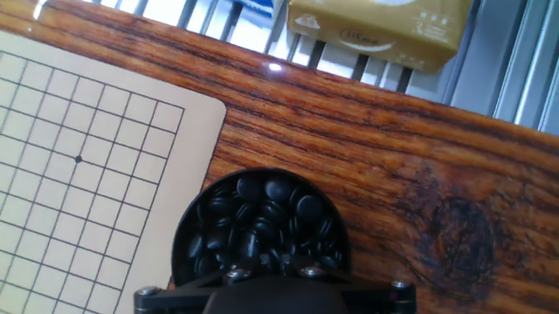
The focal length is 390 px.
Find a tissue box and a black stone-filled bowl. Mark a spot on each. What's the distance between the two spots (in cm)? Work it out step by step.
Tissue box: at (406, 31), depth ≈ 29.2 cm
Black stone-filled bowl: at (263, 213), depth ≈ 29.1 cm
Offset in the image plane ≈ 17.1 cm
Depth offset = 29.2 − 29.1 = 0.1 cm
Straight-line distance = √(offset in the image plane² + depth offset²) = √(17.1² + 0.1²) = 17.1 cm
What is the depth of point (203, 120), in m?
0.338
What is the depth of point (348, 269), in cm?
27.9
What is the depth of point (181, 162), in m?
0.334
